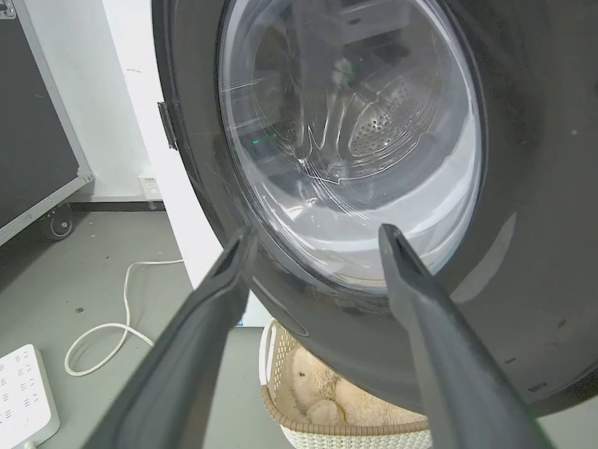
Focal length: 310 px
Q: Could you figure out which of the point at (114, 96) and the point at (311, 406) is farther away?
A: the point at (114, 96)
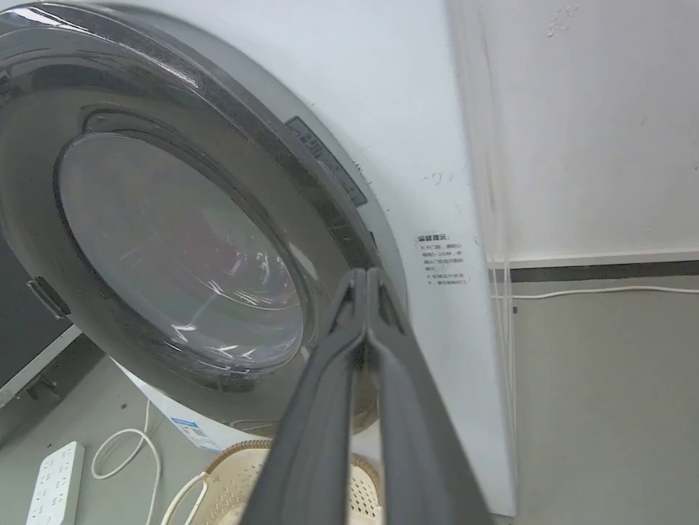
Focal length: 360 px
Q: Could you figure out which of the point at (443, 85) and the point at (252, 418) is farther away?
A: the point at (252, 418)
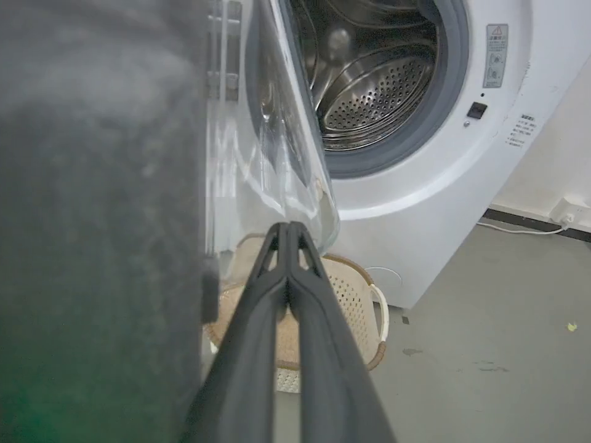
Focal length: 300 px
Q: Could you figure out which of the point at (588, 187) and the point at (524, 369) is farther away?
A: the point at (588, 187)
